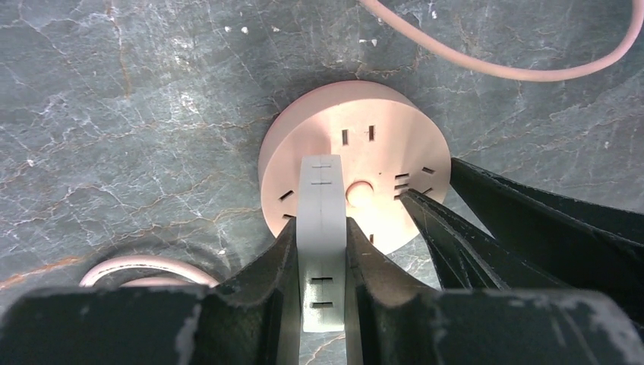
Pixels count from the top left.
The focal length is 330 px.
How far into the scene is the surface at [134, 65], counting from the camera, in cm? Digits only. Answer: 14.4
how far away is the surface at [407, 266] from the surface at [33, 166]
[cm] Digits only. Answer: 23.6
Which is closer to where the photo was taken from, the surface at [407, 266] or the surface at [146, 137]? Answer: surface at [146, 137]
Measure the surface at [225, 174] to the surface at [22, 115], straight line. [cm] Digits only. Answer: 9.1
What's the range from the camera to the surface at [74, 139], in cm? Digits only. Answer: 15.5
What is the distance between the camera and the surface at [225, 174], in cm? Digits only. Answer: 18.1
